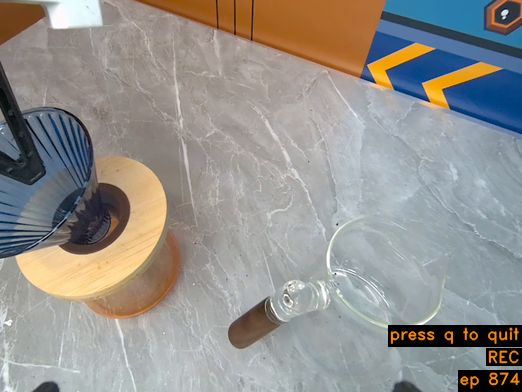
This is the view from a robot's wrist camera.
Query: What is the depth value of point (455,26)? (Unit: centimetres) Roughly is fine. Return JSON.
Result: {"result_cm": 45}
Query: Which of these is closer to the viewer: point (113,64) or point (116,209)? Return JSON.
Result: {"result": "point (116,209)"}
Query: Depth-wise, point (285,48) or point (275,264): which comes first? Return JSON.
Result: {"result": "point (275,264)"}
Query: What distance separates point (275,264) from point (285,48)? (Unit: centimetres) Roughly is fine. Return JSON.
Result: {"result_cm": 39}
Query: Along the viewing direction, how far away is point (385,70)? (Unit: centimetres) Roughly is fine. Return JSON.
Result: {"result_cm": 53}
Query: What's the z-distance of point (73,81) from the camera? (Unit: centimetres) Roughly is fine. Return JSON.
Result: {"result_cm": 49}
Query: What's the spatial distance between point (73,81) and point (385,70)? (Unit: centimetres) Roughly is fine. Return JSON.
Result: {"result_cm": 49}
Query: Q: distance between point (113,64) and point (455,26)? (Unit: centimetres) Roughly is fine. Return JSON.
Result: {"result_cm": 49}
